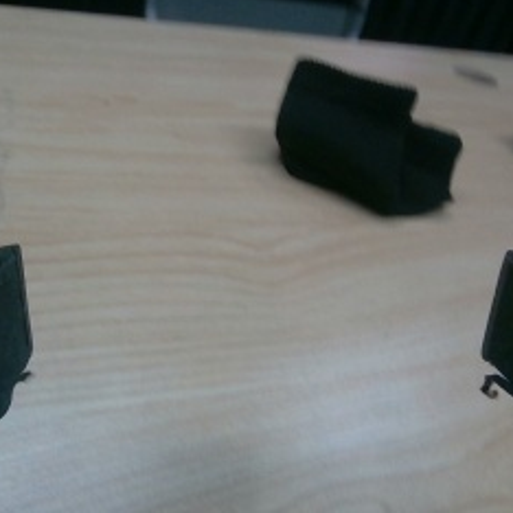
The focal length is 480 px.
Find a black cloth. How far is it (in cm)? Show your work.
Position in the image: (356, 147)
Endpoints: (280, 118), (453, 167)
Span in pixels = sqrt((453 - 280)^2 + (167 - 118)^2) = 180 px
Physical span: about 10.5 cm
Distance from the camera = focal length * physical span / span in pixels = 480 * 10.5 / 180 = 28.0 cm
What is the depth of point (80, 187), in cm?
24.0
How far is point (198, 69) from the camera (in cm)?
40.0
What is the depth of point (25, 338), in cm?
8.6
